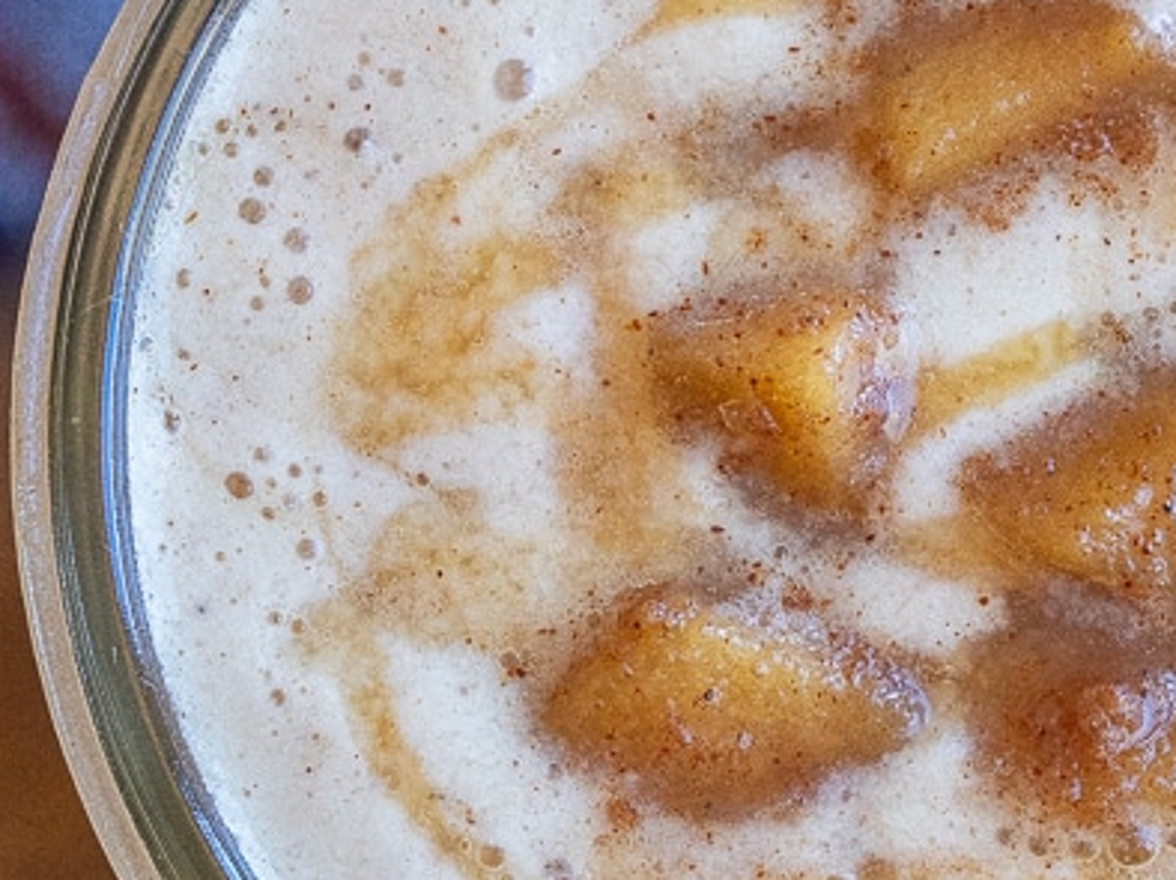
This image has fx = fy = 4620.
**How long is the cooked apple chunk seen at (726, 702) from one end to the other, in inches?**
0.7 inches.

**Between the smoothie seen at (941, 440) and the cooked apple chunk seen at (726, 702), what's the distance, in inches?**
0.6 inches.

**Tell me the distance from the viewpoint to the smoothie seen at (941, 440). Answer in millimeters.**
206 millimeters.

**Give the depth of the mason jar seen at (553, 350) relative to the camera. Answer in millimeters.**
208 millimeters.

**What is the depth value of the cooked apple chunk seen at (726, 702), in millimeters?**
205 millimeters.

